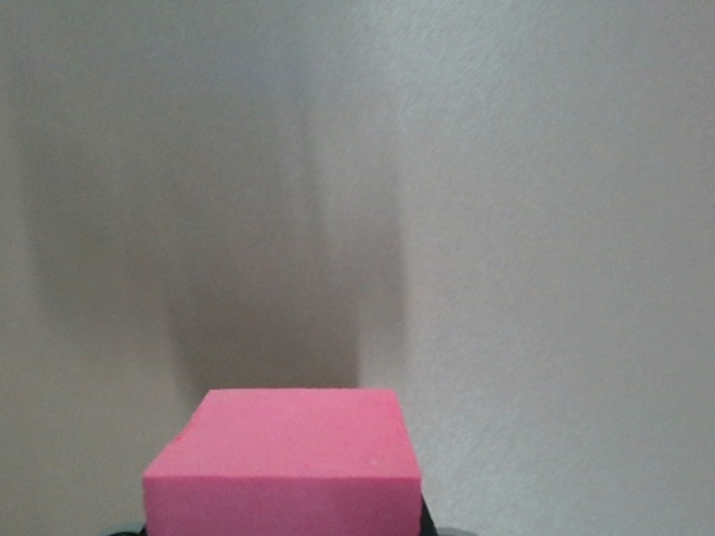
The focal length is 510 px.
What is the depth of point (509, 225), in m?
0.20
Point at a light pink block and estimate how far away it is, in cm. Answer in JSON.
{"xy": [284, 495], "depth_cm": 10.7}
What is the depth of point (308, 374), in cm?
20.8
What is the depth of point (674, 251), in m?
0.20
